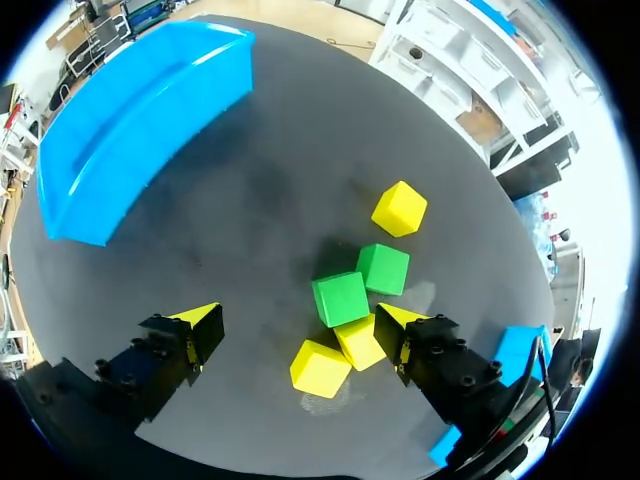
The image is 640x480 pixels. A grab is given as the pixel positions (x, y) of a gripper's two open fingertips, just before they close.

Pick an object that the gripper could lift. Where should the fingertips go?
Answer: [[303, 315], [394, 244]]

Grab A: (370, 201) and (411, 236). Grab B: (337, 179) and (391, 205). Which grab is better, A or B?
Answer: A

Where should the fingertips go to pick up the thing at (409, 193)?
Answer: [[376, 177], [410, 249]]

